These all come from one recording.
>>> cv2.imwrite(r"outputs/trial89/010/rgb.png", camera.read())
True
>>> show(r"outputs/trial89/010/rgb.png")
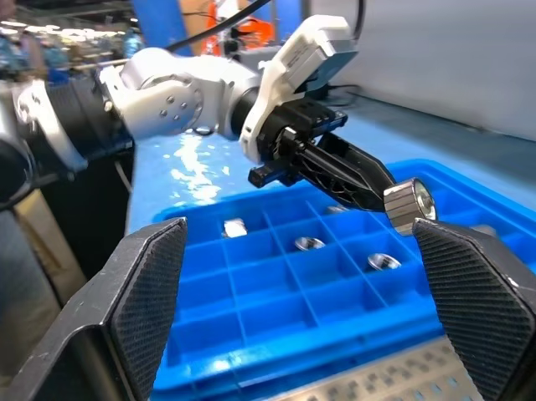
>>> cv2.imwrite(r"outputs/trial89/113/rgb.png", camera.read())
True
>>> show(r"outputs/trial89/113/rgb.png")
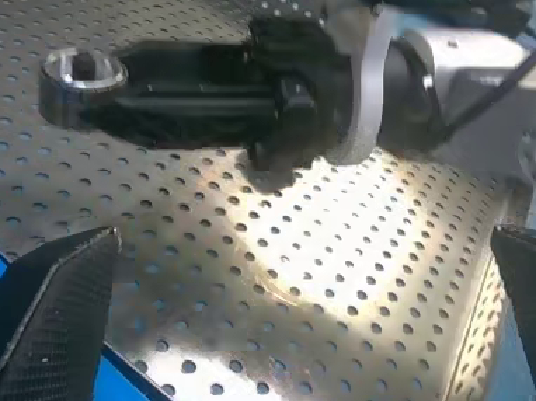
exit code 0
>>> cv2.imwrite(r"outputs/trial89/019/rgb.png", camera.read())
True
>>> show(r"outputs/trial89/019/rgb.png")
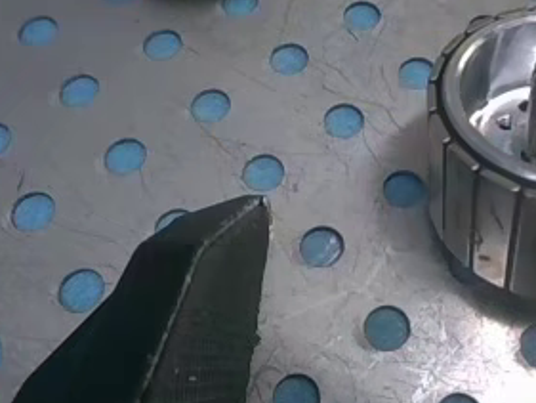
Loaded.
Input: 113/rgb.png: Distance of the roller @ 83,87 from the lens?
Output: 7.6 inches
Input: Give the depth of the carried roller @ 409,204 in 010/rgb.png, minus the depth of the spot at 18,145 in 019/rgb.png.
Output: 2.4 inches
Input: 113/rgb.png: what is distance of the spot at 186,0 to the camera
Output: 19.1 inches
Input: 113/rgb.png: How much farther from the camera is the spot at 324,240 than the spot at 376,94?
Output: 4.1 inches
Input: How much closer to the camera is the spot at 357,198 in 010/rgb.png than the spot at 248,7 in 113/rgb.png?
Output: 12.1 inches
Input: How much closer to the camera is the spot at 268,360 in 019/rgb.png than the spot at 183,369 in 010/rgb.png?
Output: 3.2 inches
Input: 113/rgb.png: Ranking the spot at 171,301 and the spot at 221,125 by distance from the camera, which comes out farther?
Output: the spot at 171,301
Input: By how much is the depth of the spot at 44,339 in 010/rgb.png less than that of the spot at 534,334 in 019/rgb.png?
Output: 1.7 inches
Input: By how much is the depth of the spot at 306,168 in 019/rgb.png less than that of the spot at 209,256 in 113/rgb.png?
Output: 6.5 inches
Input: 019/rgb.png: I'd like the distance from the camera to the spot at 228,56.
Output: 5.0 inches
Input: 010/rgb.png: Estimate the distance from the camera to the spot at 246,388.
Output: 7.6 inches
